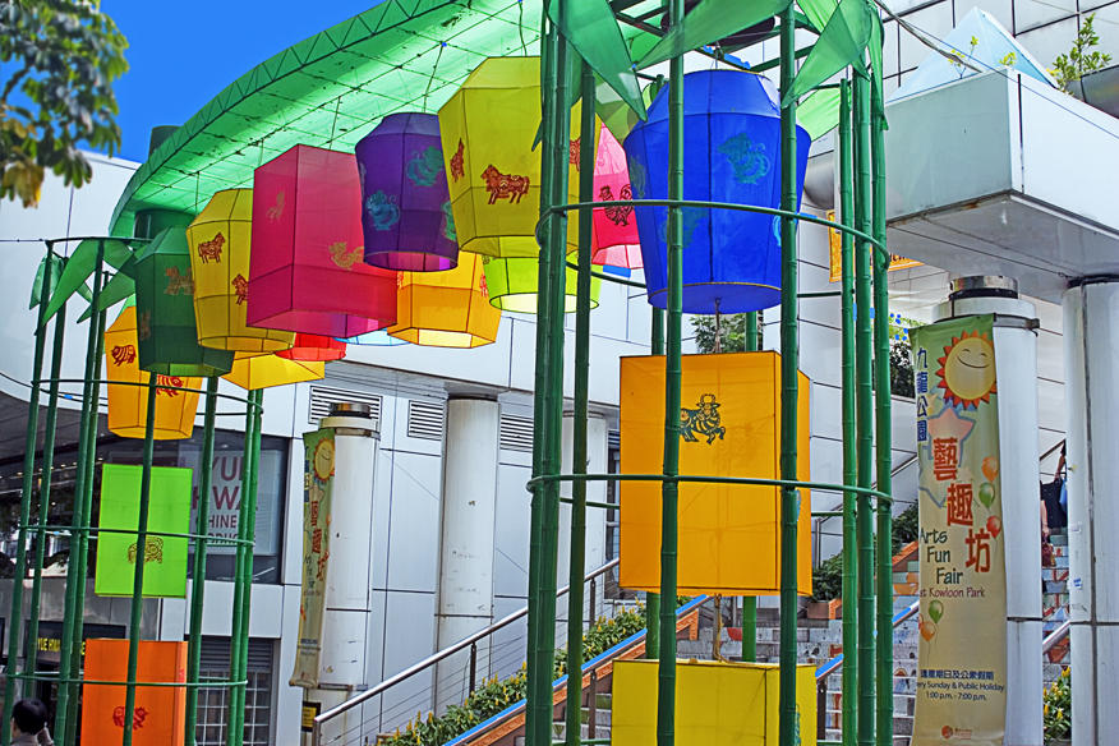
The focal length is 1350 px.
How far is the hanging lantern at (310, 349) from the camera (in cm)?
657.4
